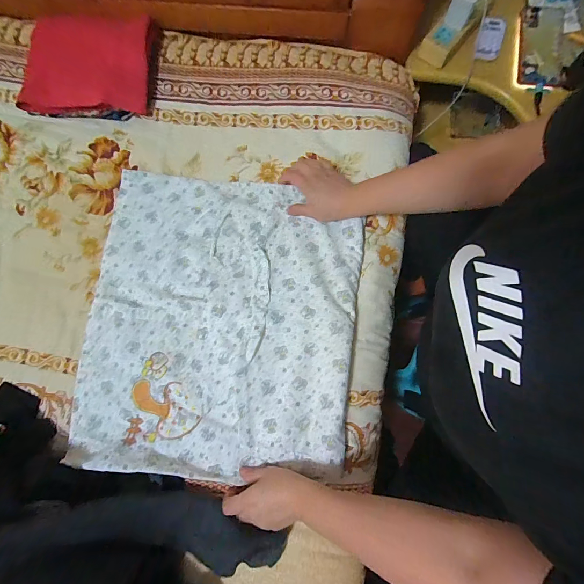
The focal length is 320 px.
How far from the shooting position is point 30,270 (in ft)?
1.819

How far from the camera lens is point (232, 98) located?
0.582m

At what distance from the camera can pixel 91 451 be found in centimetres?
48.5

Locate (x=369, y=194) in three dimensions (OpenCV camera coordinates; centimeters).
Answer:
(11.5, -14.4, 46.9)

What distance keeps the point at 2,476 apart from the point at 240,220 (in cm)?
49.1

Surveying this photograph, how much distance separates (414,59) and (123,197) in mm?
600

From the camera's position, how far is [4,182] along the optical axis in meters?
0.569

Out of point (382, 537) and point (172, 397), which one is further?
point (172, 397)

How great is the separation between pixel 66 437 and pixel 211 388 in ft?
0.785

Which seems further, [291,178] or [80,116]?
[80,116]

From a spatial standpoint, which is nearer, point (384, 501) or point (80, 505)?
point (384, 501)

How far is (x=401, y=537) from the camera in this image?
12.76 inches

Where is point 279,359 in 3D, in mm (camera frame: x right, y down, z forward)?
(-19, 108, 502)

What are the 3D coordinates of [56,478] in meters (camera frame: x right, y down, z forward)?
(-0.330, 0.261, 0.447)

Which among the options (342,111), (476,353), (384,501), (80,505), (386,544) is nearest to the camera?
(476,353)

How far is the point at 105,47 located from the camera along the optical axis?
55.0cm

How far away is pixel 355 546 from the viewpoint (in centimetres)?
35.1

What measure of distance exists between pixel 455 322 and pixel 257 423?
0.331 metres

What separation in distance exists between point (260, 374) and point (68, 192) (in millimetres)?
466

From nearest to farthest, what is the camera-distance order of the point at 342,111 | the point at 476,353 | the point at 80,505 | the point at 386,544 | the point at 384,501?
the point at 476,353, the point at 386,544, the point at 384,501, the point at 80,505, the point at 342,111

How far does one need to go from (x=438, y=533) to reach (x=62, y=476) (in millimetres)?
492

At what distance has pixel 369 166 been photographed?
554mm

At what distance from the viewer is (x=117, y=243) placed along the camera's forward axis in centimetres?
56.0
